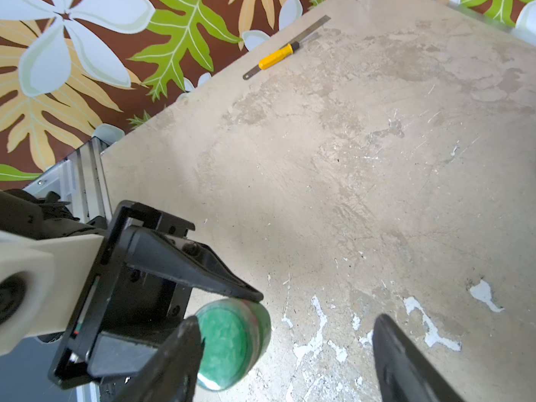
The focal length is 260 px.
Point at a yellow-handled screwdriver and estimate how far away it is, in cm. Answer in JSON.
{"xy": [272, 59], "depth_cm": 51.5}
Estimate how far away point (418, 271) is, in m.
0.298
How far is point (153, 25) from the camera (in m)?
0.482
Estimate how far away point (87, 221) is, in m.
0.459
